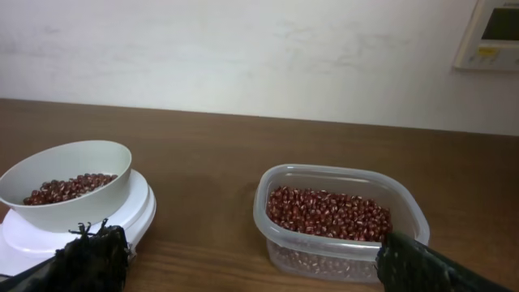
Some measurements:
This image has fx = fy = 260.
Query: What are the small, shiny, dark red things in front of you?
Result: Red beans
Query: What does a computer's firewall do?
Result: A firewall monitors network traffic and blocks connections that its rules don't allow.
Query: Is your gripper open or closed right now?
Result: Your gripper is open.
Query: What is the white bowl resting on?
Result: A white, rounded base
Query: The distance from the gripper fingertips to the bowl at (69,175) is what? Roughly is fine.
Result: It's 0.32 meters.
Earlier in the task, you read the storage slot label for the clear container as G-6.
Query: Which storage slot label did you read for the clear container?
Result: The storage slot label was G-6.
